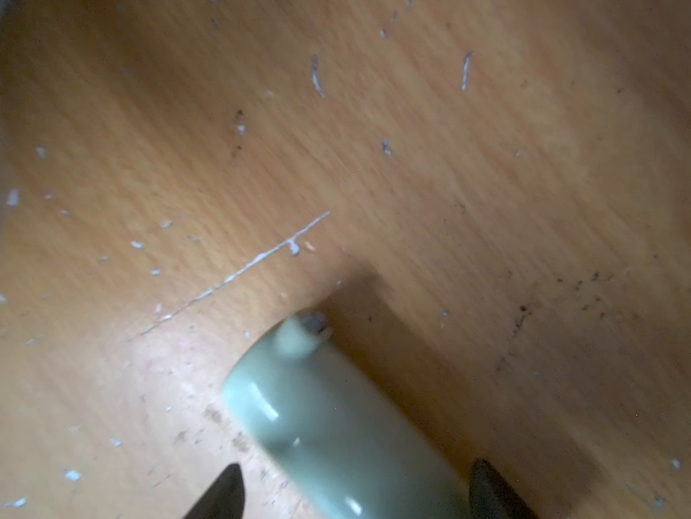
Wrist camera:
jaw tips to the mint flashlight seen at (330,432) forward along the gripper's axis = 0.5 cm
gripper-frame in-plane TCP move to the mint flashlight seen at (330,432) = left 0.4 cm; up 1.2 cm
